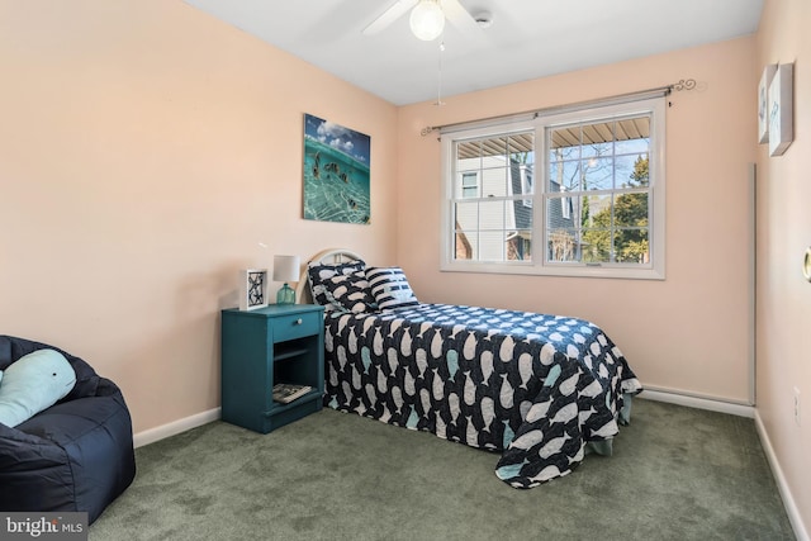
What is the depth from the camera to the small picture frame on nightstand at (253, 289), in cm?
282.8
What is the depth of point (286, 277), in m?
2.963
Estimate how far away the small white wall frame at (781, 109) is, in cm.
184.1
